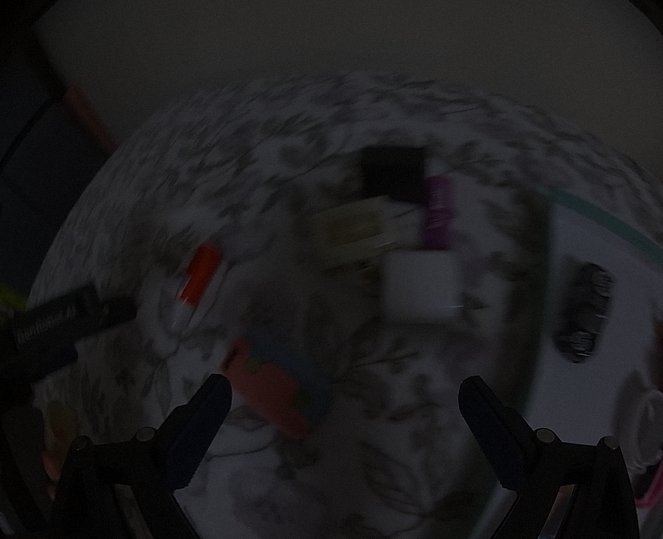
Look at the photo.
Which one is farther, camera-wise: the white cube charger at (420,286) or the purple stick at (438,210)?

purple stick

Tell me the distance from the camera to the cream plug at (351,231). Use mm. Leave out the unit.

177

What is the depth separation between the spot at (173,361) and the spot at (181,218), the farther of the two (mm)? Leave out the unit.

80

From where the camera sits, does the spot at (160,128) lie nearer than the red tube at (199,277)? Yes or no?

no

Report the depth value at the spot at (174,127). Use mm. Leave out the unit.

429

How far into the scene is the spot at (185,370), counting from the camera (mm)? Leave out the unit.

181

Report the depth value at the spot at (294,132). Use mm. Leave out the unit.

293

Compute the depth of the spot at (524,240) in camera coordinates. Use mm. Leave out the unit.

171

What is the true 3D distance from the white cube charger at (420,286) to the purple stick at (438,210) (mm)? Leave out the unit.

72

